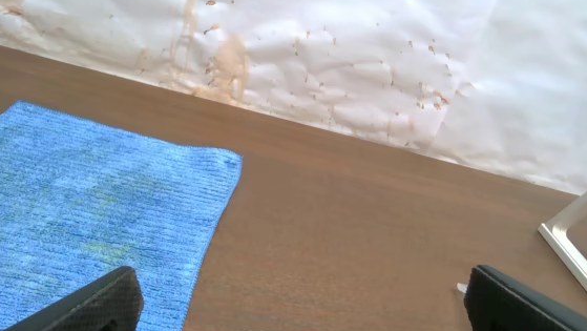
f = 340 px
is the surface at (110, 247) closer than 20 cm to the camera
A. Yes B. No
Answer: B
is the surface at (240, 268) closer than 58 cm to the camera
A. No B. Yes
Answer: B
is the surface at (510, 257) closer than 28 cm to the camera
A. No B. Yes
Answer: A
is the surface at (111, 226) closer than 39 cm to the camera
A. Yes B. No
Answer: A
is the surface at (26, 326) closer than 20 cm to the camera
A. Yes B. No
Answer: A
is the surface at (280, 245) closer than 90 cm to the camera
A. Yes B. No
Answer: A
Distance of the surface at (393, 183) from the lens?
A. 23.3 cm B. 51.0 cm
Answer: B
